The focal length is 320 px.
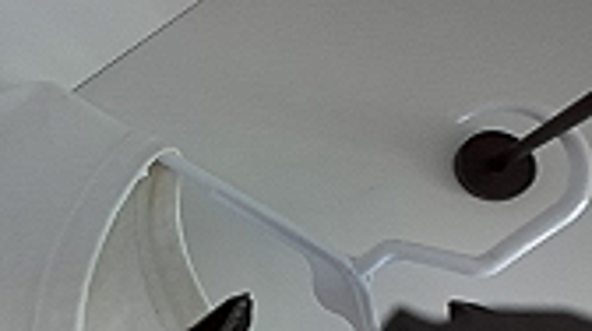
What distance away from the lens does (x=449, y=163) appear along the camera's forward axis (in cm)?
27.0

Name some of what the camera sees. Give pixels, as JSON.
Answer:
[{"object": "black hook", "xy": [495, 163]}, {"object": "hanger", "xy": [371, 265]}]

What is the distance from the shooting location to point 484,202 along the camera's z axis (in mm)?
265
